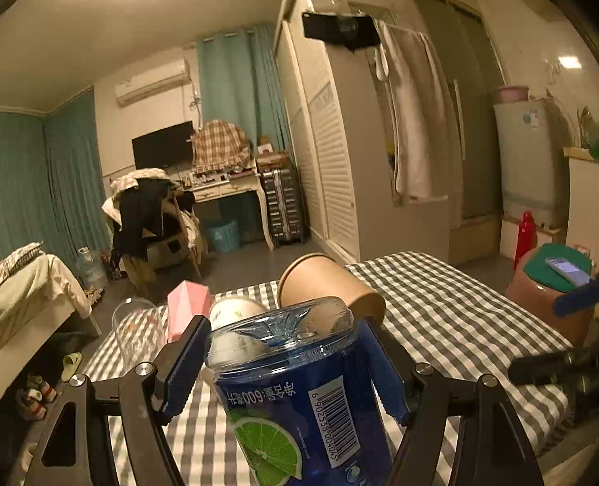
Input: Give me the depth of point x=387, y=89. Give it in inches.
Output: 39.8 inches.
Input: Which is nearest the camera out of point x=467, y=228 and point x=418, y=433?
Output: Point x=418, y=433.
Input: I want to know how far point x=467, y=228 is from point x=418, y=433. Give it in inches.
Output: 64.7 inches.
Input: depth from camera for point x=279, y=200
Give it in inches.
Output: 86.3 inches.
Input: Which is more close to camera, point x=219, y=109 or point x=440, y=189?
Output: Point x=440, y=189.
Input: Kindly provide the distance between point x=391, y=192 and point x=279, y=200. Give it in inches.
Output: 48.3 inches.
